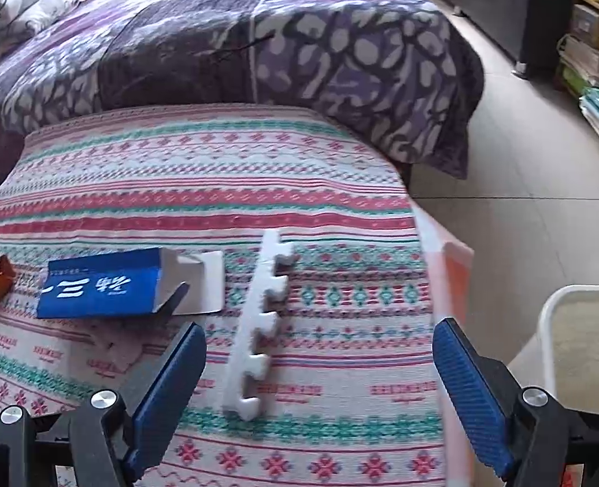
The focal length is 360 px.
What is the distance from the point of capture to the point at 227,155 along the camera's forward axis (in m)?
0.352

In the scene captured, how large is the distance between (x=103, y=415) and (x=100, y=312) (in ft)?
0.545

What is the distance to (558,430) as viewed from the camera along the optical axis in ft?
0.178

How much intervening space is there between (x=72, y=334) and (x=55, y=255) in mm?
104

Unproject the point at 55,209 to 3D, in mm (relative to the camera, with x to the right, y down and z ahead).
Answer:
(-276, -37, 333)

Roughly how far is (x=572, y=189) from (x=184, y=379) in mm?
829

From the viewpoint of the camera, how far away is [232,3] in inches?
19.11

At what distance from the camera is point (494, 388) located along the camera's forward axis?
7.4cm

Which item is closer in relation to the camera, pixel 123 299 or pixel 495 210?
pixel 123 299

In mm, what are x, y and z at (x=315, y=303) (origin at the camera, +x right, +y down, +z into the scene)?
(11, 41, 241)

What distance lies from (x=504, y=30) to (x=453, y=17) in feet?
1.721

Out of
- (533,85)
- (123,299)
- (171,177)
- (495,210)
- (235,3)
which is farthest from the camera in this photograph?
(533,85)

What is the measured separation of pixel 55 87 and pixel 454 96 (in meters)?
0.641

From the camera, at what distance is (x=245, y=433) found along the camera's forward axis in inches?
7.59

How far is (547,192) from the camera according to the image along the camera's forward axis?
2.009 feet

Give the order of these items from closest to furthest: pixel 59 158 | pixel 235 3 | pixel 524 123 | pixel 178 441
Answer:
pixel 178 441 → pixel 59 158 → pixel 235 3 → pixel 524 123

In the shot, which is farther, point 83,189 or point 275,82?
point 275,82

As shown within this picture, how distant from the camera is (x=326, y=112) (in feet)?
1.494

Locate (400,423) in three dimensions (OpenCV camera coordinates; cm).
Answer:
(5.8, 10.6, 18.4)

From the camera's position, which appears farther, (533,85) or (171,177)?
(533,85)

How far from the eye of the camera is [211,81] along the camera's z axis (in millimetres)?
444

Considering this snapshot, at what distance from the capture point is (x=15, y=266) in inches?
11.64
